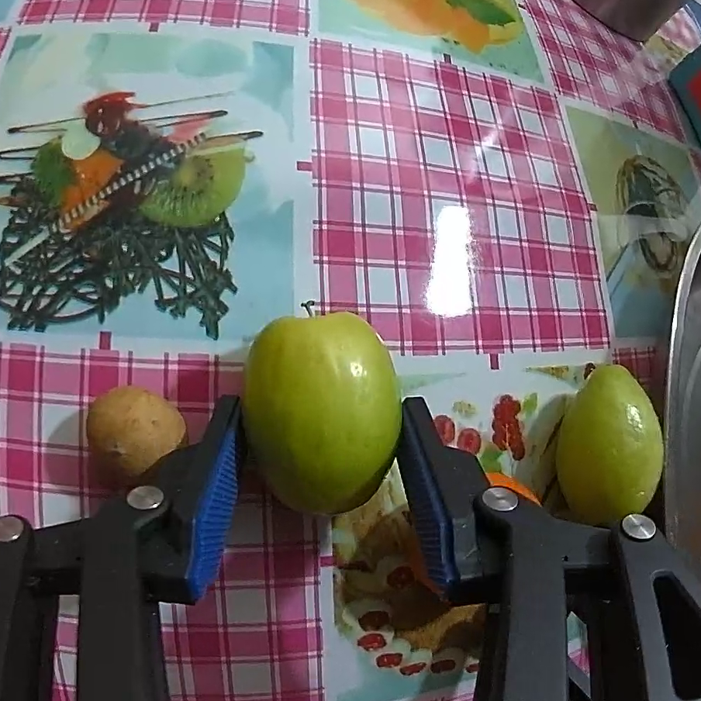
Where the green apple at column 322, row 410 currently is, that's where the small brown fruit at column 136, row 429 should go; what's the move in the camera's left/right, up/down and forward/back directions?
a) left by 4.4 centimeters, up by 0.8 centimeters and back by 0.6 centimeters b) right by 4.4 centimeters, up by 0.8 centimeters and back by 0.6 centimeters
b
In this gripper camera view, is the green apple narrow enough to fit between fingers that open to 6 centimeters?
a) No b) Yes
b
